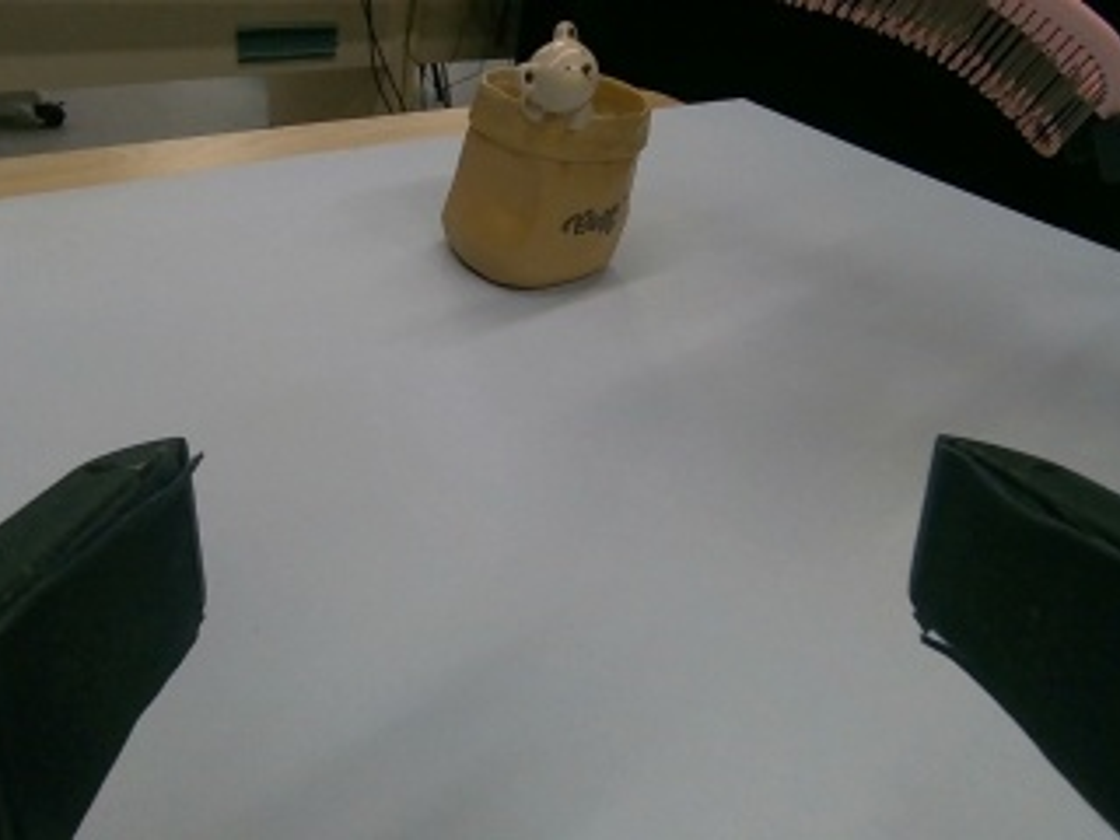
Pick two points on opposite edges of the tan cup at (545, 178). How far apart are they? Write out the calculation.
Physical span: about 7.5 cm
Opposite edges: (460, 157), (627, 199)
Span in pixels = sqrt((627 - 460)^2 + (199 - 157)^2) = 172 px
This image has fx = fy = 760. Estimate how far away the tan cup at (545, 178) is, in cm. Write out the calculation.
Distance = focal length * physical span / span in pixels = 760 * 7.5 / 172 = 33.1 cm
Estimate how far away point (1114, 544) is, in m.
0.068
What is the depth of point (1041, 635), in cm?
7.4
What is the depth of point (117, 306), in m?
0.288
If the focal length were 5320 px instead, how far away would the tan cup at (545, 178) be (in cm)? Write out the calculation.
Distance = focal length * physical span / span in pixels = 5320 * 7.5 / 172 = 232.0 cm
